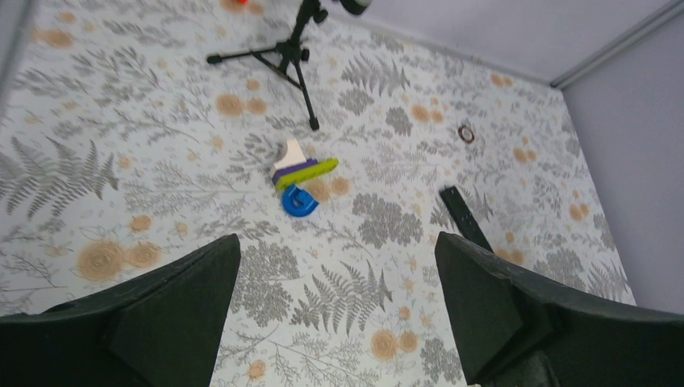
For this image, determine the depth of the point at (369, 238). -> 0.529 metres.
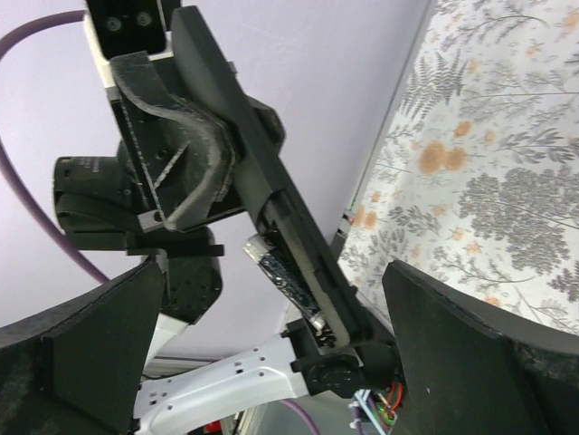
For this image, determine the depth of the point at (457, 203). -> 0.484 metres.
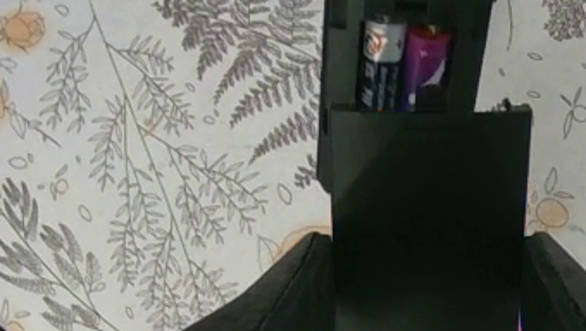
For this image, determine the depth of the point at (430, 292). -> 0.143 metres.
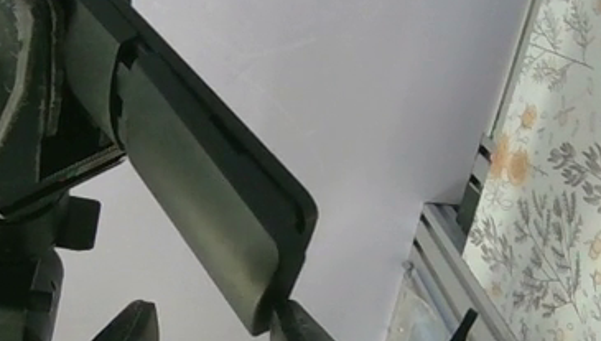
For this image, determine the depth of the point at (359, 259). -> 0.768 metres.
